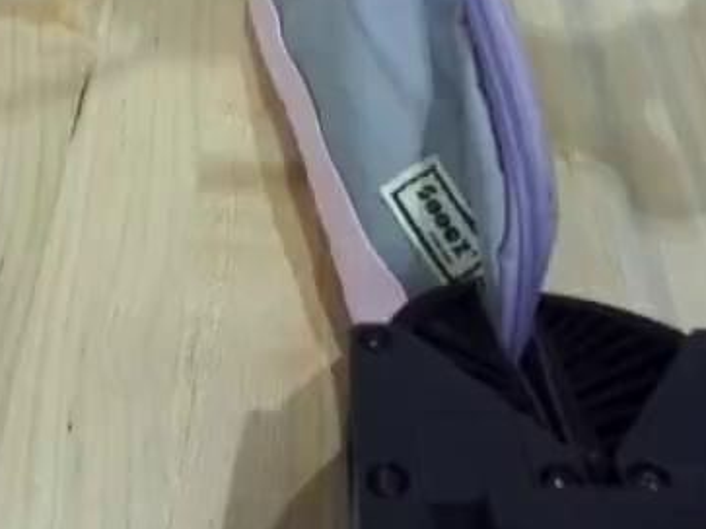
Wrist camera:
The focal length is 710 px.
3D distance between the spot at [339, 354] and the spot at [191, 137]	98mm
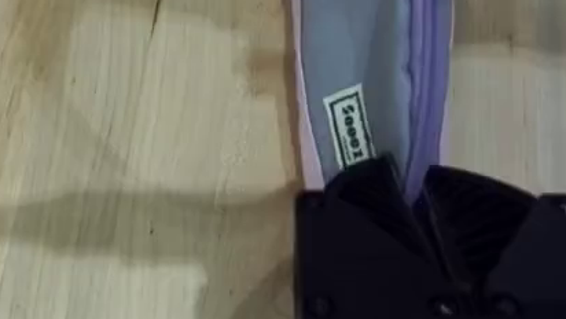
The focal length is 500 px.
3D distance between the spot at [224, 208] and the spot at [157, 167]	40mm
